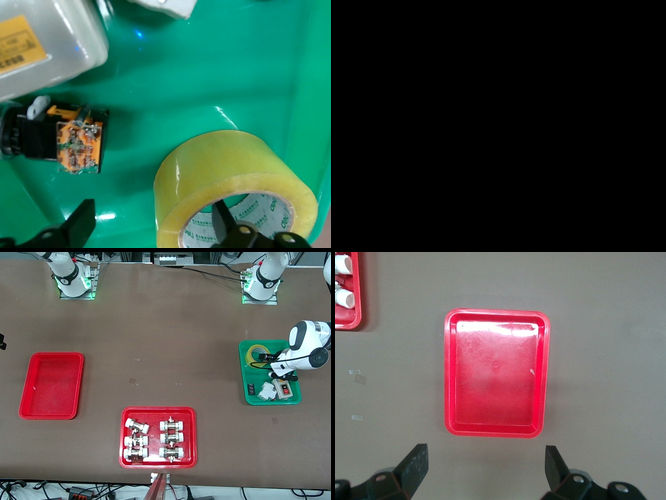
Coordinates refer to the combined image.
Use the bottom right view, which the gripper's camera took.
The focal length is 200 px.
Q1. Does the tray at <450, 376> fit in 130 millimeters of space side to side? True or false?
A1. False

